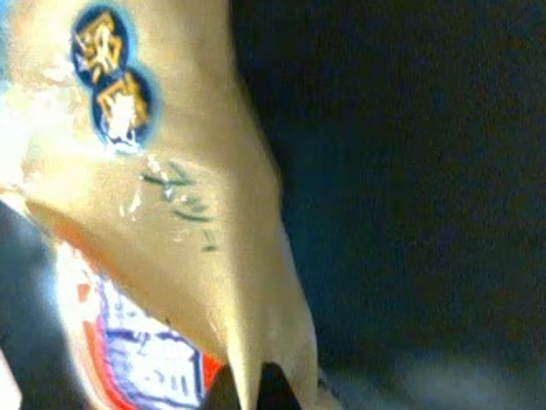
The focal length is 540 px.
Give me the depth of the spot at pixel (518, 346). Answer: 148 millimetres
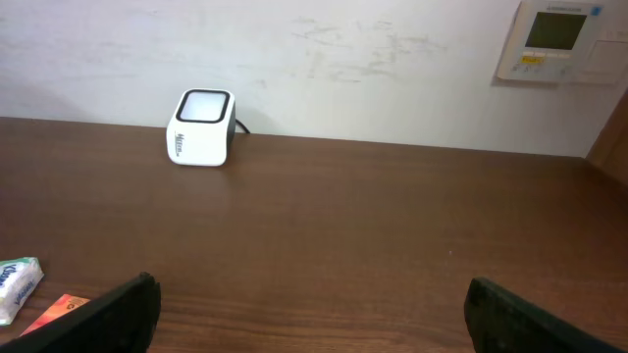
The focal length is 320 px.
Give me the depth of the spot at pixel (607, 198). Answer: 505 millimetres
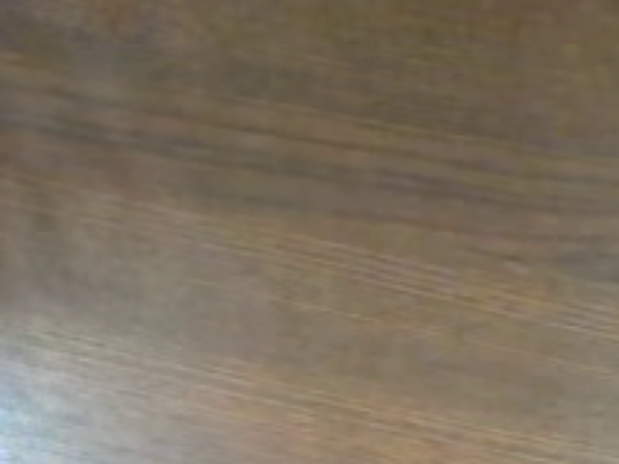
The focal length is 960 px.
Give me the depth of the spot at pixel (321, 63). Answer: 289 millimetres
